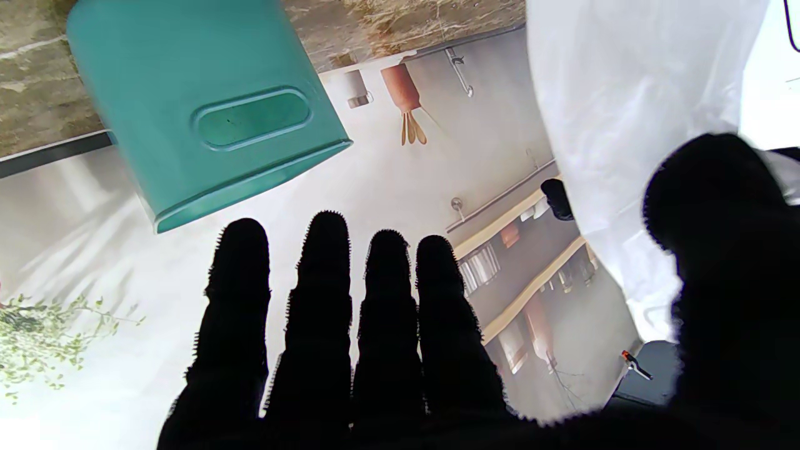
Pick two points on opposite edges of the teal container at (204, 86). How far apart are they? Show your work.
Actual span ≈ 14.8 cm
Opposite edges: (108, 127), (296, 35)
Apparent span = √((296 - 108)² + (127 - 35)²) = 209 px
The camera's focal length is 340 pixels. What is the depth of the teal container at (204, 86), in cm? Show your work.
Distance = focal length × actual span / apparent span = 340 × 14.8 / 209 = 24.1 cm
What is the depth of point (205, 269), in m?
0.546
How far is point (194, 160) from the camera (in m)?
0.212
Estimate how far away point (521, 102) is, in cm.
90.5
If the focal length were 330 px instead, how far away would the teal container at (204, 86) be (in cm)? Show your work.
Distance = focal length × actual span / apparent span = 330 × 14.8 / 209 = 23.4 cm
